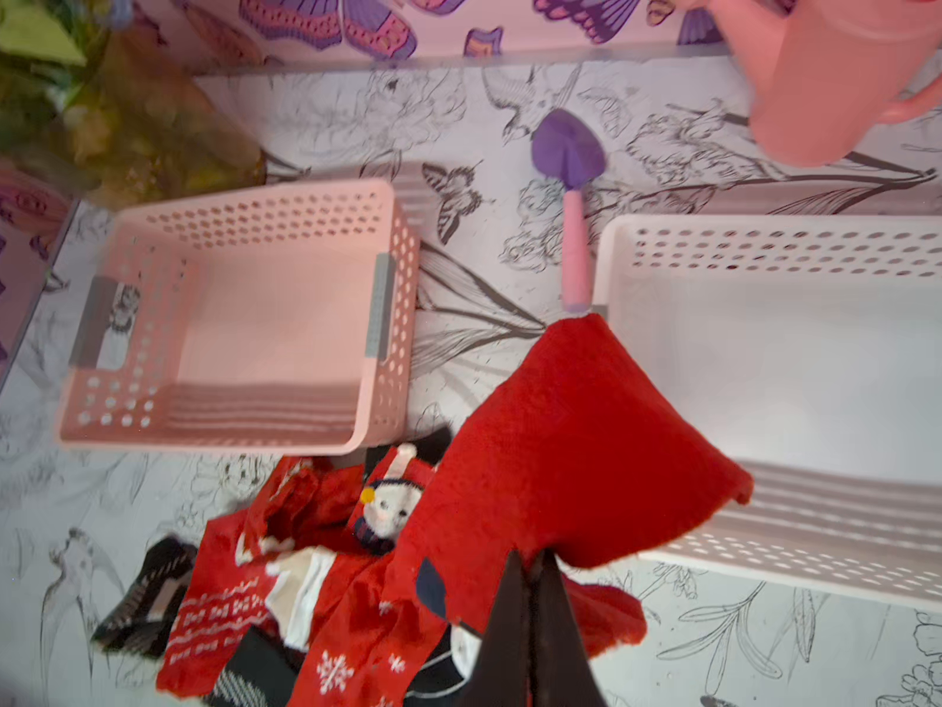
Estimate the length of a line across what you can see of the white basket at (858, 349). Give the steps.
Real size ≈ 20.8 cm
Opposite edges: (847, 594), (851, 217)
Size in pixels = √((851 - 847)² + (594 - 217)²) = 377 px
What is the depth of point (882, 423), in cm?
29.3
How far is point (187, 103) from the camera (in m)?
0.380
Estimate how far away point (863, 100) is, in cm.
29.2
